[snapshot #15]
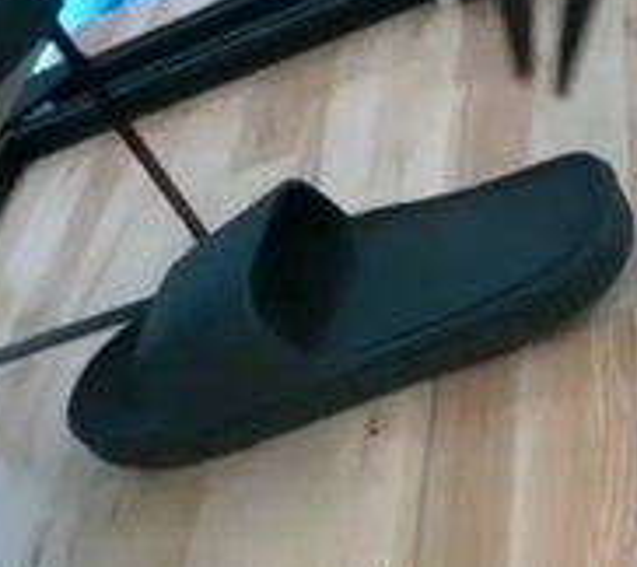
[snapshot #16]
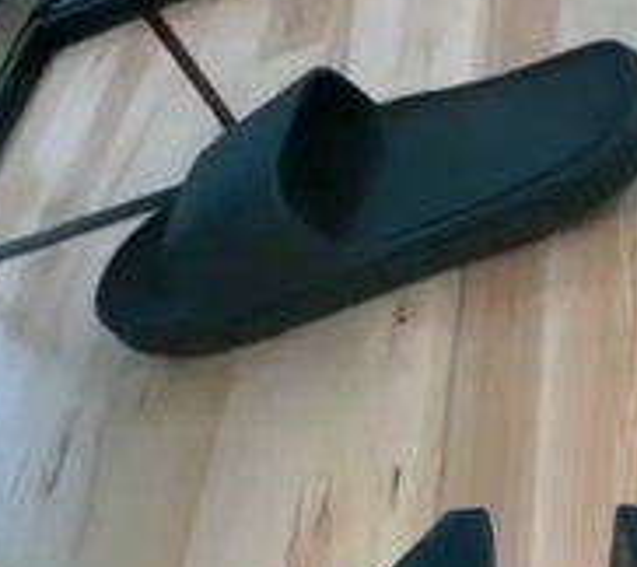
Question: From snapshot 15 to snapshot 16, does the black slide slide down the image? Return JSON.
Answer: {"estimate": "no"}

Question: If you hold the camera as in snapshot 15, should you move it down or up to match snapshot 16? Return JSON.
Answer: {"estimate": "down"}

